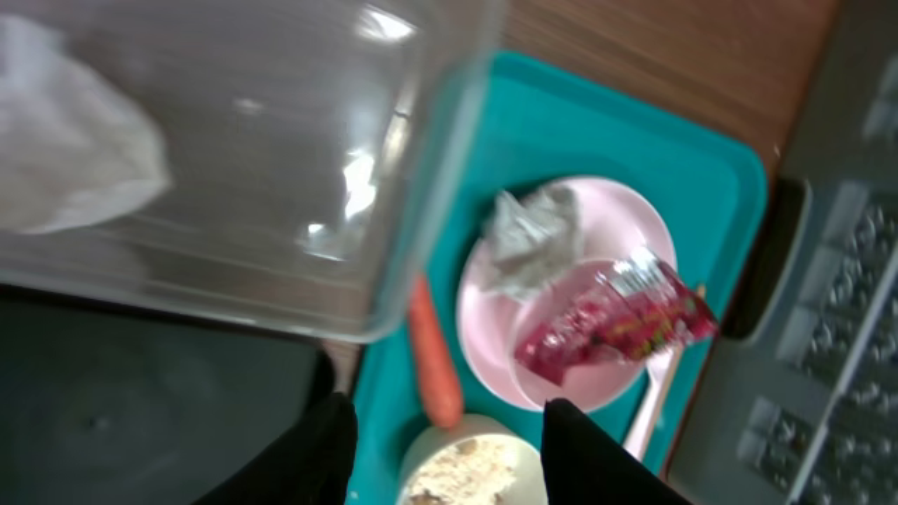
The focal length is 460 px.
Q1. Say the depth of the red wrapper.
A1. Its depth is about 324 mm.

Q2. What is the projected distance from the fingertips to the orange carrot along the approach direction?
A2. Estimated 180 mm.

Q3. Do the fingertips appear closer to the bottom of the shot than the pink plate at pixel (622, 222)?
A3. Yes.

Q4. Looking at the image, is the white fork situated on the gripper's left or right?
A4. It's right for the white fork.

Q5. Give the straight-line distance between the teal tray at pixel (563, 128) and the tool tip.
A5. 280 mm from the fingertips.

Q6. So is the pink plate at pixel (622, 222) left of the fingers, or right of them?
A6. Right, as far as I can tell.

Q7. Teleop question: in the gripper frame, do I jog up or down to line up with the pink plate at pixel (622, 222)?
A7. The gripper should go down.

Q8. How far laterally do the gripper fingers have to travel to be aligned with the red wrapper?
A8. Estimate: 134 mm to the right.

